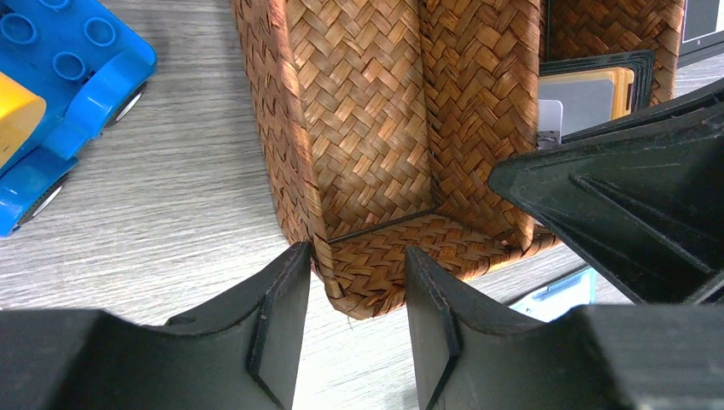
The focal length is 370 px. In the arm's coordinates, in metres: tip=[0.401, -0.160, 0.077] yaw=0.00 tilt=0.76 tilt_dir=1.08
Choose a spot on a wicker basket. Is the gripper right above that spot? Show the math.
Wicker basket: at (395, 81)
Where the gripper would land: (311, 217)
Gap right in the picture ≈ 0.048 m
Gap up in the picture ≈ 0.072 m
Picture right, in the arm's axes = (cos(yaw), sin(yaw)) = (cos(0.00), sin(0.00)) = (1.000, 0.000)
Picture up, in the arm's axes = (-sin(yaw), cos(yaw)) = (0.000, 1.000)
Move = gap right × picture right + gap up × picture up = 0.048 × (1.000, 0.000) + 0.072 × (0.000, 1.000) = (0.048, 0.072) m
New position = tip + move = (0.401, -0.160) + (0.048, 0.072) = (0.449, -0.088) m
Distance to move = √(0.048² + 0.072²) = 0.087 m
Lined up (within 0.02 m)? 0.087 ≥ 0.02, so no
